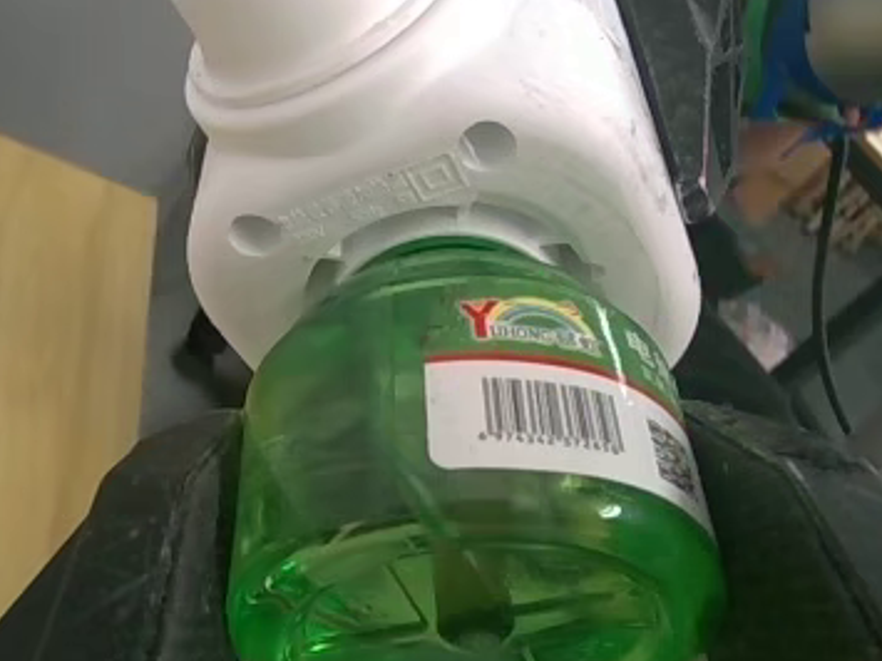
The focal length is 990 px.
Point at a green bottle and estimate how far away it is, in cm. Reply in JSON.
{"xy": [460, 545], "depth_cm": 7.1}
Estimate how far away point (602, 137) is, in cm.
9.4
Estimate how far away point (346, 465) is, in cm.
7.4
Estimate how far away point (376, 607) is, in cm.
7.8
